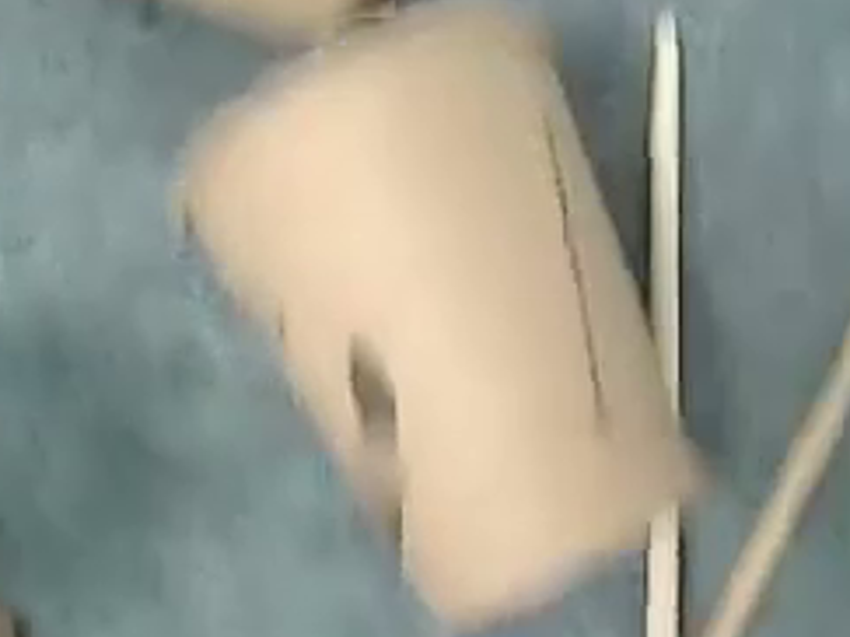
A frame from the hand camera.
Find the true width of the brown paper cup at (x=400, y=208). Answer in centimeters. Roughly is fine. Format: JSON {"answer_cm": 6}
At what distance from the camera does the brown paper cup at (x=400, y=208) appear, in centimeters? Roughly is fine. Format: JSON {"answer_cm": 25}
